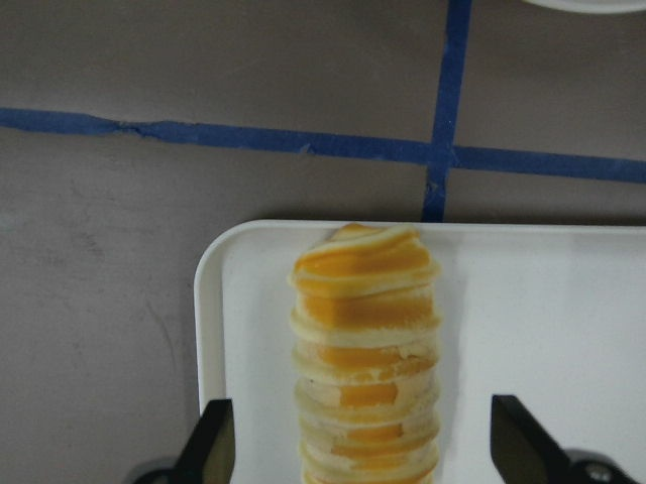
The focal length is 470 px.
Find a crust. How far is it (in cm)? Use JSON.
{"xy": [362, 445], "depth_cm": 19.9}
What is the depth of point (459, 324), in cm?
23.0
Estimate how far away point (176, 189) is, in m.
0.222
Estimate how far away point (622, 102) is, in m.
0.206
